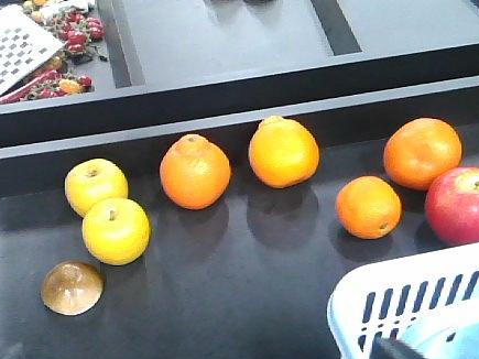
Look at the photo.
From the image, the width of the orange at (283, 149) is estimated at 9.2 cm.
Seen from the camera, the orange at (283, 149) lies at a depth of 68.8 cm.
